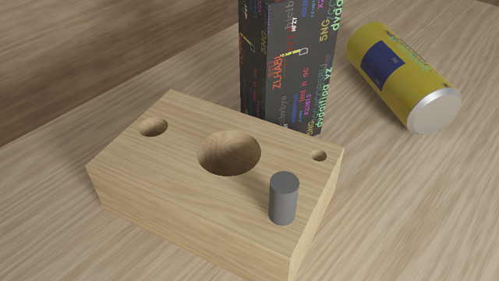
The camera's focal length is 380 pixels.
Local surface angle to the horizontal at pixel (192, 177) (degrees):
0
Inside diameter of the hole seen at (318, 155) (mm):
12
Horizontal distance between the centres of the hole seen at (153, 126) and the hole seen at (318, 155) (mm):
127
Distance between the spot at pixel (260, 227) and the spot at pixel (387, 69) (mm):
221
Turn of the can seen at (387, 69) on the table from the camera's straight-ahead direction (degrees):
15
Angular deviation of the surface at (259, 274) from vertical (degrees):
0
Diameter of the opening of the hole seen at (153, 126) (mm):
23
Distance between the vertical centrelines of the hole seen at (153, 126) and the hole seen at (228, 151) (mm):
65
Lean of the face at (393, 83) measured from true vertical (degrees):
25
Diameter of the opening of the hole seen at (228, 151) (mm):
46
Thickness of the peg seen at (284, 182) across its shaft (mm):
17
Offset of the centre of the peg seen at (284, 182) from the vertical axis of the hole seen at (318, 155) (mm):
58
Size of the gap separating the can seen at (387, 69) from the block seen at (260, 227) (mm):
94
